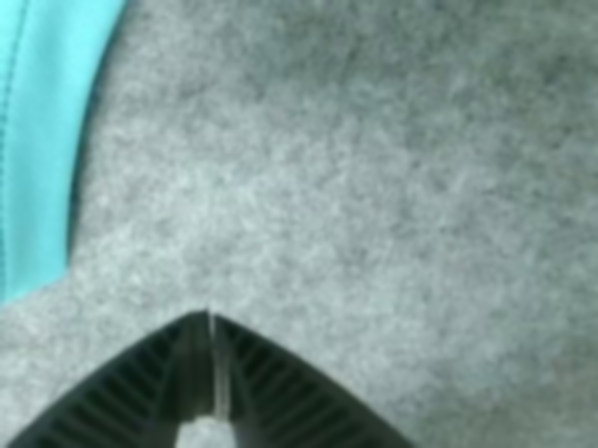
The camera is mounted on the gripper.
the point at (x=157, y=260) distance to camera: 18.2 cm
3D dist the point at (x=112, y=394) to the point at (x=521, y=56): 12.5 cm
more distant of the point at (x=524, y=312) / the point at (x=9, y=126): The point at (x=524, y=312)
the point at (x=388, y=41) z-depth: 16.4 cm
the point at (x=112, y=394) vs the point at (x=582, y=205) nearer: The point at (x=112, y=394)
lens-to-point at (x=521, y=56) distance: 16.8 cm
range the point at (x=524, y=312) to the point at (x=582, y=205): 3.4 cm
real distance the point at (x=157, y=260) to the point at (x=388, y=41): 8.3 cm
